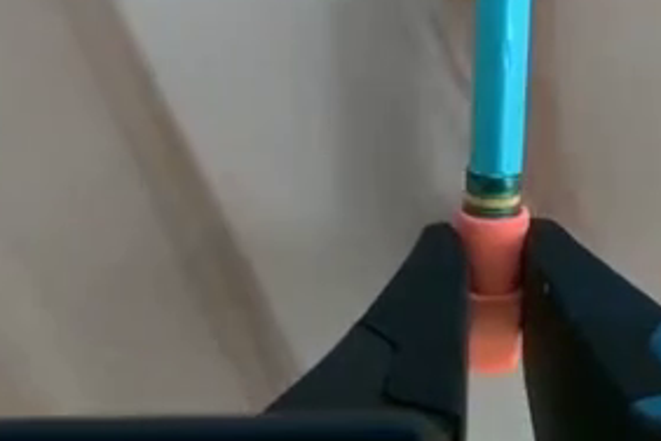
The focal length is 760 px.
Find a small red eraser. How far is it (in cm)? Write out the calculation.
Location: (491, 238)
Edge pixels: (492, 219), (492, 371)
Apparent size = 371 − 219 = 152 px
Physical size ≈ 2.1 cm
Depth = focal length × physical size ÷ apparent size = 760 × 2.1 ÷ 152 = 10.5 cm
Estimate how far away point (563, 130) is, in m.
0.113
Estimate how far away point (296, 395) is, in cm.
6.1
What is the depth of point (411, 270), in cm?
8.8
